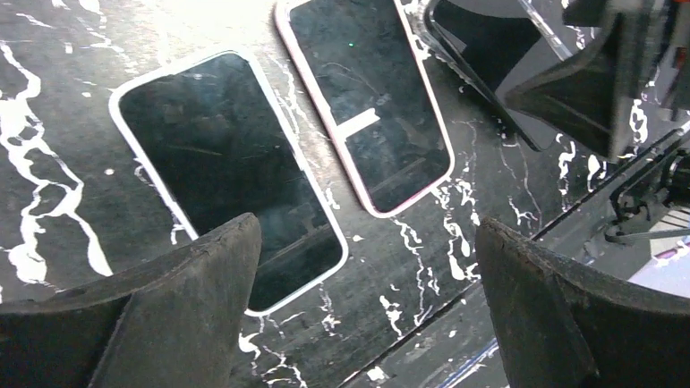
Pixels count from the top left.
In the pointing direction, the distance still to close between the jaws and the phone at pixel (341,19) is 0.133 meters.
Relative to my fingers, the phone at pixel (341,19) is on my left.
